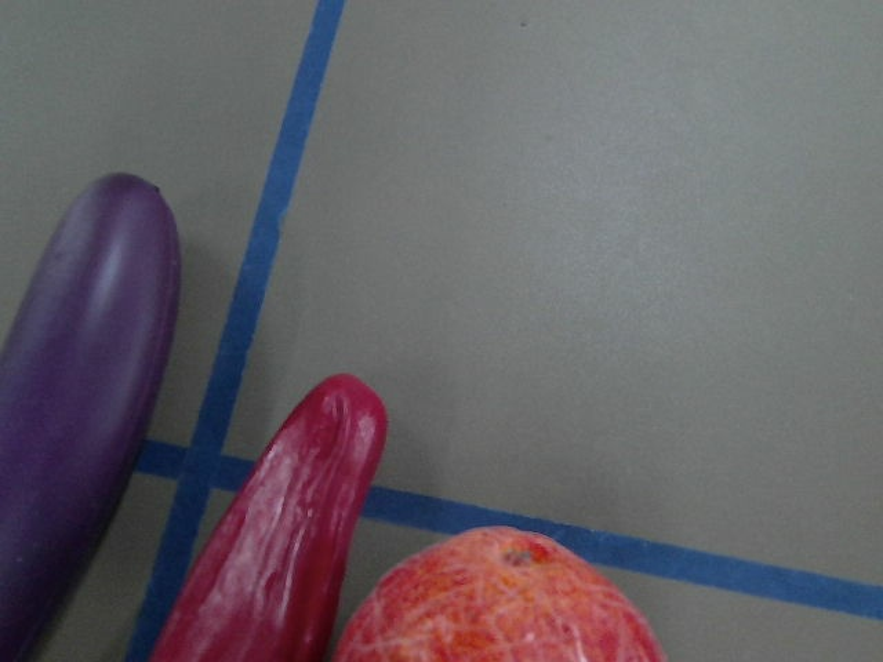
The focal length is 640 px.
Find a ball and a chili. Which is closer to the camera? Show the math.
Ball: pixel (504, 599), depth ≈ 13.0 cm
Chili: pixel (276, 538), depth ≈ 16.4 cm
Depths: 13.0 < 16.4
Closer: ball
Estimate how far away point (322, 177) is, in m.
0.222
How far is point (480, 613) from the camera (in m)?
0.128
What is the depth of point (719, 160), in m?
0.235
